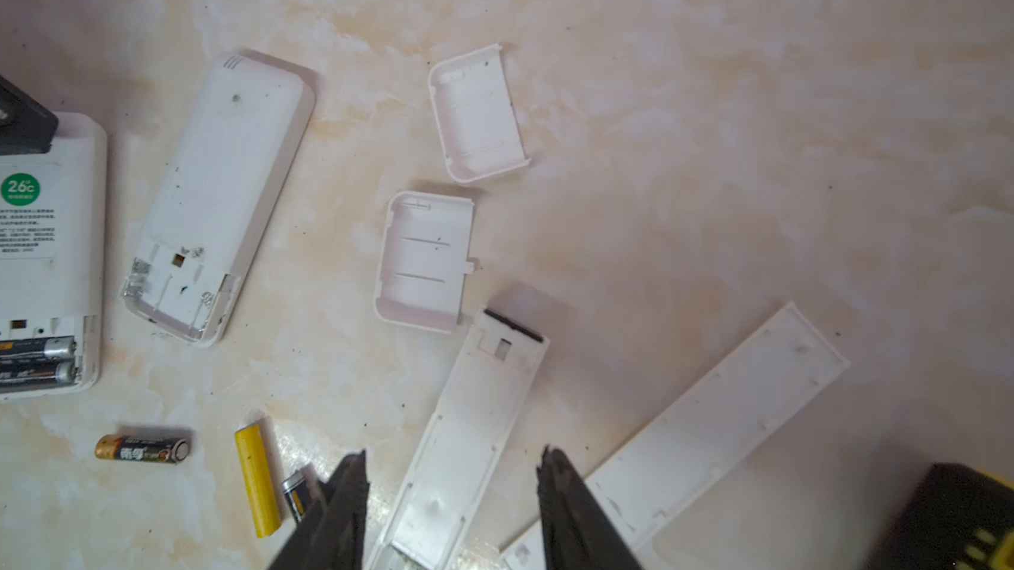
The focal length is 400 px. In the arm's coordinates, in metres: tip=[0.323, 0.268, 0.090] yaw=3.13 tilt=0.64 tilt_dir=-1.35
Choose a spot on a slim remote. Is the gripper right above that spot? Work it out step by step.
Slim remote: pixel (474, 416)
Where the gripper would land: (469, 416)
Offset right in the picture ≈ 0.002 m
Offset up in the picture ≈ 0.000 m
Picture right, in the arm's axes = (cos(yaw), sin(yaw)) = (cos(3.13), sin(3.13)) = (-1.000, 0.012)
Picture up, in the arm's axes = (-sin(yaw), cos(yaw)) = (-0.012, -1.000)
Move = offset right × picture right + offset up × picture up = 0.002 × (-1.000, 0.012) + 0.000 × (-0.012, -1.000) = (-0.002, 0.000) m
New position = tip + move = (0.323, 0.268) + (-0.002, 0.000) = (0.321, 0.268) m
Length of the move = √((-0.002)² + 0.000²) = 0.002 m
Lined up (within 0.02 m)? 0.002 < 0.02, so yes
